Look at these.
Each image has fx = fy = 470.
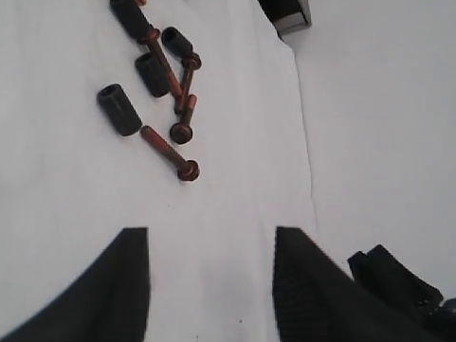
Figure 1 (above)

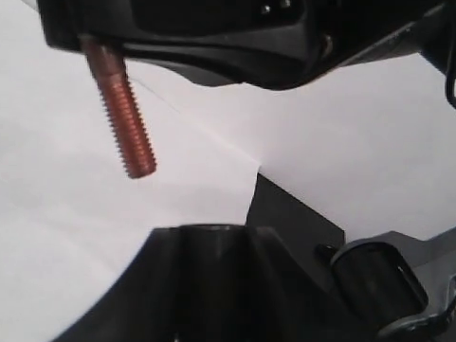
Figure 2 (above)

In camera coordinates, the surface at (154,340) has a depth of 0.077 m.
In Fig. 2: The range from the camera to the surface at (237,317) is 0.108 m.
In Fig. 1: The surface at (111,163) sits 0.307 m from the camera.
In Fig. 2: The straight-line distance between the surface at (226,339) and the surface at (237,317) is 0.005 m.
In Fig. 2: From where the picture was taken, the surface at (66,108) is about 0.613 m away.
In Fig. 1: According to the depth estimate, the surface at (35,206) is 0.238 m from the camera.
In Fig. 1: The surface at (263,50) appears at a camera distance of 0.770 m.
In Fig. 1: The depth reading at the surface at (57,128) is 0.264 m.
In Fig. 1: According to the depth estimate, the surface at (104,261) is 0.097 m from the camera.
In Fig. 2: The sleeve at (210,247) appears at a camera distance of 0.109 m.
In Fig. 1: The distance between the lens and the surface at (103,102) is 0.306 m.
